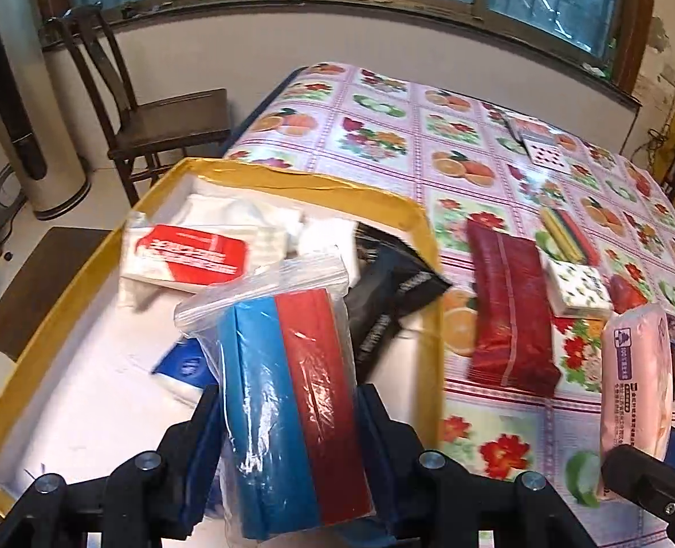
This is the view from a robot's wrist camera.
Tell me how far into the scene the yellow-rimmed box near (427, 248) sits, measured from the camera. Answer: 27.0 cm
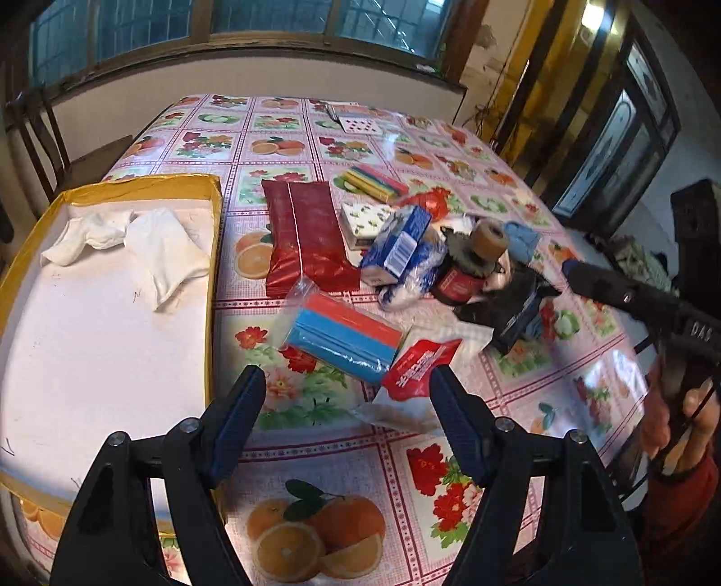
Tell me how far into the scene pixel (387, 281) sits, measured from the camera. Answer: 23.3 cm
